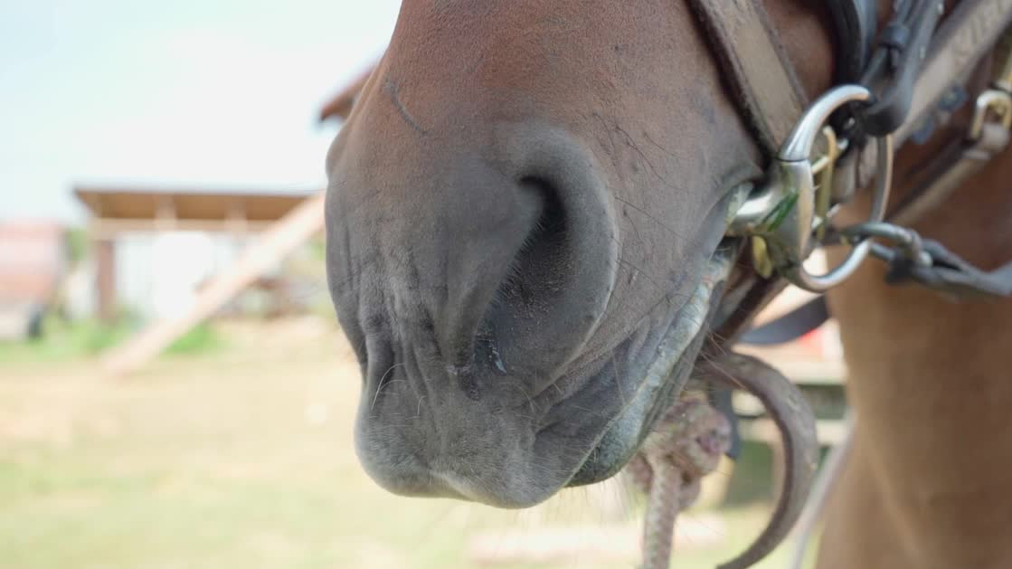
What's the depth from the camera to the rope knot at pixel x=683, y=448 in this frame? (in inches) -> Roughly 24.2 in.
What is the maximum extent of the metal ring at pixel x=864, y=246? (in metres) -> Roughly 0.075 m.
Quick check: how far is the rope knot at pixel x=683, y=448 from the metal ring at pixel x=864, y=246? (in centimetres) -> Roughly 12.3 cm.
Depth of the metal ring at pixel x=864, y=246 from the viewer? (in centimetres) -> Roughly 58.7 cm.
